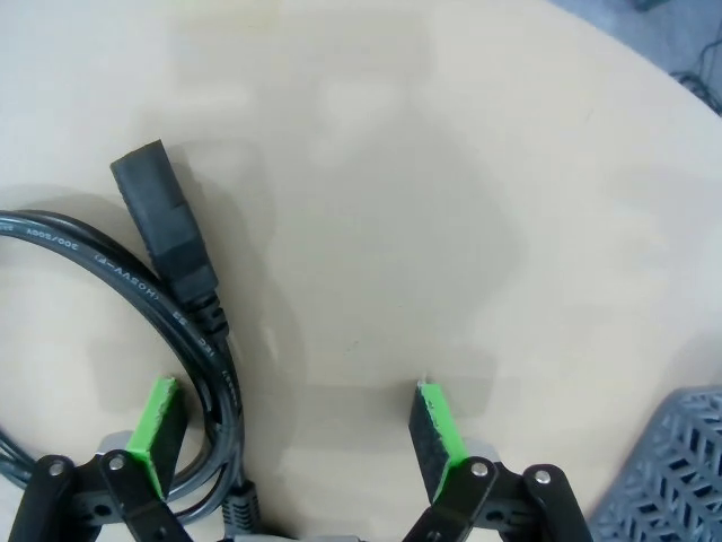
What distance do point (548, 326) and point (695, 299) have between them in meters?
0.10

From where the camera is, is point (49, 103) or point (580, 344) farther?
point (580, 344)

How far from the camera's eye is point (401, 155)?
0.12 meters

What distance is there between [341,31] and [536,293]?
0.11 m

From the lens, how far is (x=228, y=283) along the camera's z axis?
0.12 metres

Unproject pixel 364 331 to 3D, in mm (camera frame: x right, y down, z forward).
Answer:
(1, 16, 135)

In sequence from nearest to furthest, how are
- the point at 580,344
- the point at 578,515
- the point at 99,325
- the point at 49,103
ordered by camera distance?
the point at 578,515 < the point at 49,103 < the point at 99,325 < the point at 580,344

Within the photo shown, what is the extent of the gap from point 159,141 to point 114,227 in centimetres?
3.8

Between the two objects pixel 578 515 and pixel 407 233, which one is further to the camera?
pixel 407 233

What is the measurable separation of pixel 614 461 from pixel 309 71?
23.7 cm

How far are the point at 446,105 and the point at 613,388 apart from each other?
0.15 m

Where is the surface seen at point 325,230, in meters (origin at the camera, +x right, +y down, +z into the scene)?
(-0.011, -0.015, 0.122)

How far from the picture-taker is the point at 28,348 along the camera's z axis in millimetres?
120

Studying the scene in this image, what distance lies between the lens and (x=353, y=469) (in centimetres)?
15.5

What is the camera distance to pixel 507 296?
5.44 inches

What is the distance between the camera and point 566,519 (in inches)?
2.76

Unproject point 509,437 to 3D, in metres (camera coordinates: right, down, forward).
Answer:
(0.064, 0.067, 0.161)

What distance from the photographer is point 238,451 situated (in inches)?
5.07

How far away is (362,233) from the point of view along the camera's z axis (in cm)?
12.4

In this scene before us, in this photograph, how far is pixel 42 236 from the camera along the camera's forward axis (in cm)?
8.8

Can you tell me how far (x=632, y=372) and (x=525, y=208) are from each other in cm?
10.6

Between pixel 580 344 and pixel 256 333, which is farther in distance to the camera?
pixel 580 344

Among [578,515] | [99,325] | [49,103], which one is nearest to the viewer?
[578,515]
